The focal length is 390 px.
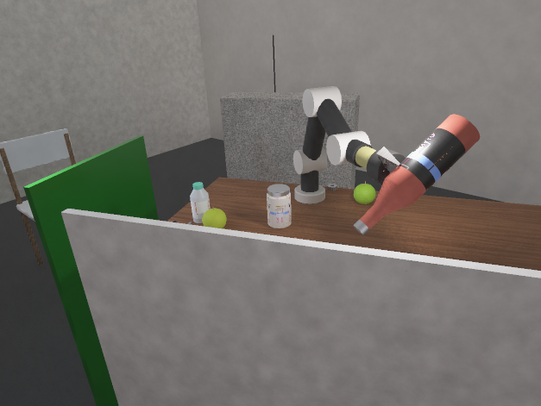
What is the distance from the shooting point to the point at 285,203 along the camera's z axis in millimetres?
1101

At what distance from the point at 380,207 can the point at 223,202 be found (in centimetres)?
65.5

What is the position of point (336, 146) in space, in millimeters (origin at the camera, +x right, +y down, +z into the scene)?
(166, -141, 976)

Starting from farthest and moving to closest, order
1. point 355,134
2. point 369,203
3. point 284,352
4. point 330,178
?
point 330,178 > point 369,203 > point 355,134 > point 284,352

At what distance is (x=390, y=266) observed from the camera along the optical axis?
2.093 ft

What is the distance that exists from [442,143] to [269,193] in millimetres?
483

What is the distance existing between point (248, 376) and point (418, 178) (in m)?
0.559

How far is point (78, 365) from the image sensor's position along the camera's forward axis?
1.836 m

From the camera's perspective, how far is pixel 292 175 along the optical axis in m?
2.592

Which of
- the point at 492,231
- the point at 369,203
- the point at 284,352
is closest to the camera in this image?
the point at 284,352

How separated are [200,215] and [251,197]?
0.753ft

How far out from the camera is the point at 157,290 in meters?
0.841

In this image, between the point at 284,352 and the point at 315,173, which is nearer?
the point at 284,352

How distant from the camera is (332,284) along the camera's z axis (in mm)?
689

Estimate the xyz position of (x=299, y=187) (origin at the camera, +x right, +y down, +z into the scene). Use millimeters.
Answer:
(99, -53, 1321)

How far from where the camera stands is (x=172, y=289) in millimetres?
825

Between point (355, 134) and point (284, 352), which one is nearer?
point (284, 352)

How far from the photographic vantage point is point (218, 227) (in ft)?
3.652

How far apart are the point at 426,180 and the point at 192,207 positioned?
0.679m

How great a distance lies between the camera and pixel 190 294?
2.670 feet

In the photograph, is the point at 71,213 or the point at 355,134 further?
the point at 355,134

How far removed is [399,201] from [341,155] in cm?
23.7

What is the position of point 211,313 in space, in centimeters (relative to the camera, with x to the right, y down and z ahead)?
(-12.3, 23.2, 81.7)
